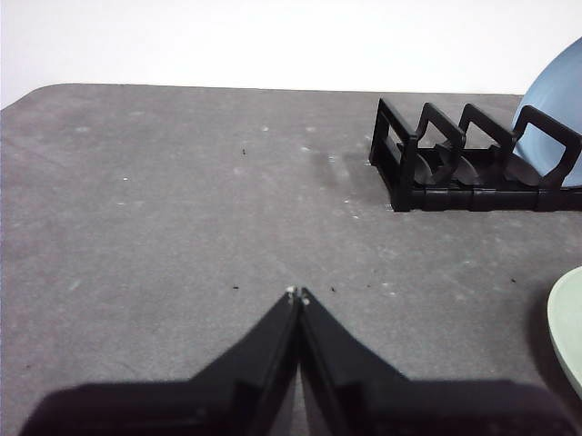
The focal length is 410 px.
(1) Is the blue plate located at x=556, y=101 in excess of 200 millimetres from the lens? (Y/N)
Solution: Y
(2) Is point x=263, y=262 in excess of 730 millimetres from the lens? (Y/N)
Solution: N
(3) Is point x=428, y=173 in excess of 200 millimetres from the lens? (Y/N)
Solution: Y
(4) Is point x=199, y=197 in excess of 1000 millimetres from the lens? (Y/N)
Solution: N
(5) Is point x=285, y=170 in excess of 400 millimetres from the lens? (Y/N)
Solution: Y
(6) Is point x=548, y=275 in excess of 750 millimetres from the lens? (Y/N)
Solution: N
